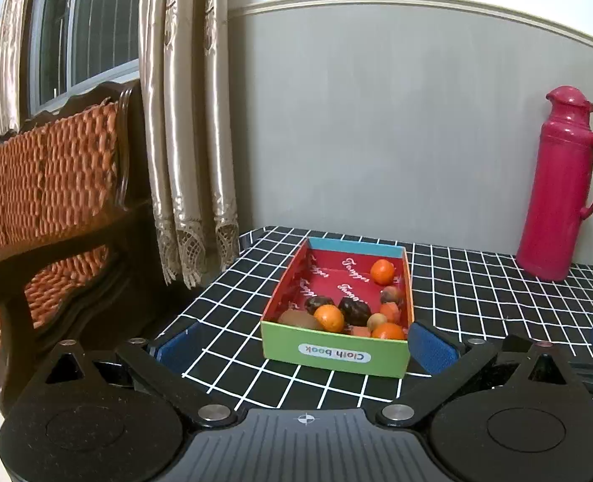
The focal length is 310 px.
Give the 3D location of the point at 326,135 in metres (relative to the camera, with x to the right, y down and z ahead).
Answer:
(0.065, -0.234, 0.666)

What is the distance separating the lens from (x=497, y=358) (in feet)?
0.258

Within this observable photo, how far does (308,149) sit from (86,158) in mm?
628

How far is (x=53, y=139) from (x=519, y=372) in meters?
1.230

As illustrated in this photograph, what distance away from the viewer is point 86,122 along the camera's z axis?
2.336 feet

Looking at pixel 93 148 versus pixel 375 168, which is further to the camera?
pixel 93 148

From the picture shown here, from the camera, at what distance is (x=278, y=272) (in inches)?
21.13

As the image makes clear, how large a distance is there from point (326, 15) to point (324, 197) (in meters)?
0.430

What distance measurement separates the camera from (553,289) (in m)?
0.440

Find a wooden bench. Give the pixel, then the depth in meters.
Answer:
[51, 191], 0.810 meters

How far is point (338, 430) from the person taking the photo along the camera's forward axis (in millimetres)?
55

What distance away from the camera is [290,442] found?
0.168 feet

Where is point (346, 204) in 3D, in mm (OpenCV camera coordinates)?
(114, -84, 707)

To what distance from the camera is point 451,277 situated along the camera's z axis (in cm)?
50.8

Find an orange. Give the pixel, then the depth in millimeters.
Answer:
[328, 318], 365 millimeters

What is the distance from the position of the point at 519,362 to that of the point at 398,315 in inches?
12.65

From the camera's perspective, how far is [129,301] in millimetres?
723

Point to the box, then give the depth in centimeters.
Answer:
(335, 356), 31.7 centimeters

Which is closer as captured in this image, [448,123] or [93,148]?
[448,123]

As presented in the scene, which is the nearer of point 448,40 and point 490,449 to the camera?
point 490,449

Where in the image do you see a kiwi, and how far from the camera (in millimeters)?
(297, 320), 345 millimeters
